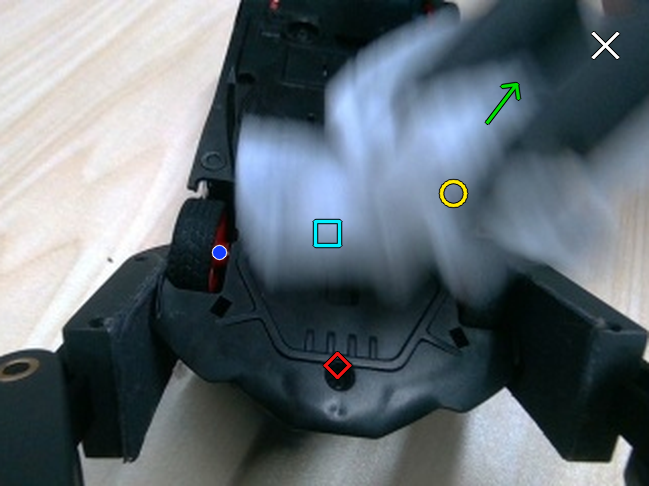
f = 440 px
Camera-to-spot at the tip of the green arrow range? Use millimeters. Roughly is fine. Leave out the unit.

65

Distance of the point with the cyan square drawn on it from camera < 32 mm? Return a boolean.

False

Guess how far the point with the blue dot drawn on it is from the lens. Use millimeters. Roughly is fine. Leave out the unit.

77

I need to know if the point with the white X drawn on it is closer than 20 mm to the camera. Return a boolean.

False

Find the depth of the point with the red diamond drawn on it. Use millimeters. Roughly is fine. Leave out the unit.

70

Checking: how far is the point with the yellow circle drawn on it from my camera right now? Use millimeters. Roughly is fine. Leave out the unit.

69

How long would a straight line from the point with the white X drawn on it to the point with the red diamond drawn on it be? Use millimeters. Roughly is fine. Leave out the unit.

57

